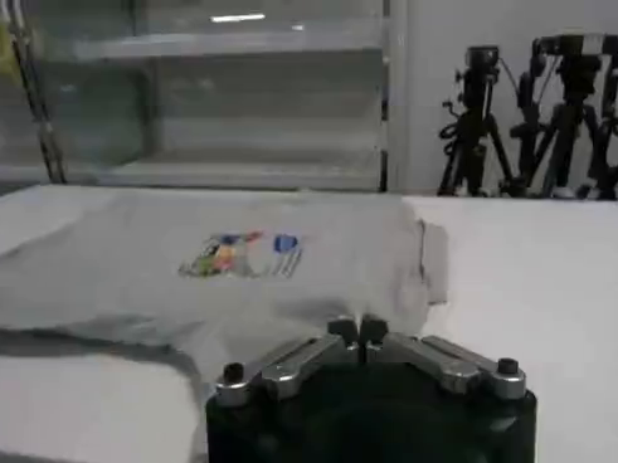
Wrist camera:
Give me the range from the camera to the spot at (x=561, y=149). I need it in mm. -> Looks like 1114 millimetres.
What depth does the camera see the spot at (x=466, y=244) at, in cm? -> It's about 54.6 centimetres away.
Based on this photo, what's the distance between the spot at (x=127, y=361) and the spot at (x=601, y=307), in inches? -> approx 17.6 inches
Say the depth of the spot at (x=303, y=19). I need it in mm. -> Depth: 1339 millimetres.
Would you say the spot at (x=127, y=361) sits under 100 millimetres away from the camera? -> no
